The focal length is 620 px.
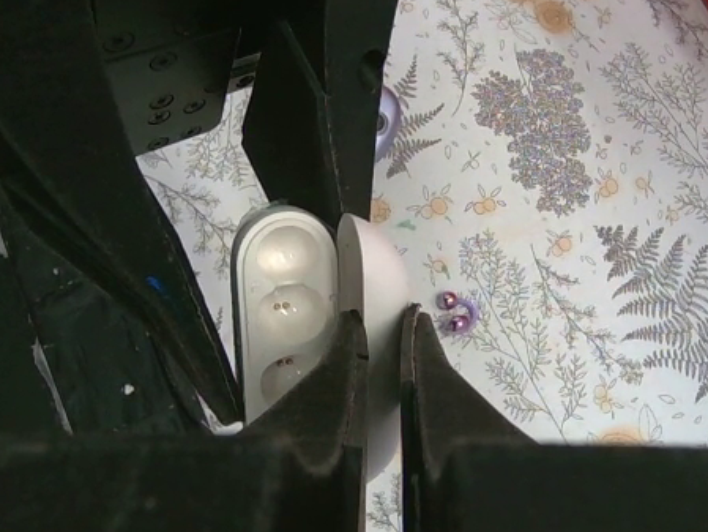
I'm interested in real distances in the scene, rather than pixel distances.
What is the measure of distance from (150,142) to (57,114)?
70mm

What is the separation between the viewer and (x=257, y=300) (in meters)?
0.148

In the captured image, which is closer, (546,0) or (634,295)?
(634,295)

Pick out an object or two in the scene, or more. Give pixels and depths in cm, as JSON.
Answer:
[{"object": "earbuds", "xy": [454, 319], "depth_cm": 40.6}, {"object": "raised lid", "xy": [371, 254], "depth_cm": 13.8}]

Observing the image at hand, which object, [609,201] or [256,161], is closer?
[256,161]

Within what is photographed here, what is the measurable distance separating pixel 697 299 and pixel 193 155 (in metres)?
0.374

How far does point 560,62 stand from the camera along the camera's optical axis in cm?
46.1

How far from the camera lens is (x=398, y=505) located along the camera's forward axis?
39.6cm

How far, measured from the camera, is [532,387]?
41.6cm

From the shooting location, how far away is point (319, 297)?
0.153 m

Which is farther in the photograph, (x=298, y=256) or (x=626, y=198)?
(x=626, y=198)

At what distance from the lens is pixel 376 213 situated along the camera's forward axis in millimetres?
430

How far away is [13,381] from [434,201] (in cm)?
29.3

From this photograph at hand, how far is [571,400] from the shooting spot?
416mm

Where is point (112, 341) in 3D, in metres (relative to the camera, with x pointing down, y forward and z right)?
(0.048, 0.405, -0.153)

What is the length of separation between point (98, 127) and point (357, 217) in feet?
0.196

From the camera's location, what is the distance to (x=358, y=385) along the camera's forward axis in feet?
0.327

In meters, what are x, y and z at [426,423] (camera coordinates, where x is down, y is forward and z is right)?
(0.021, 0.081, 0.010)
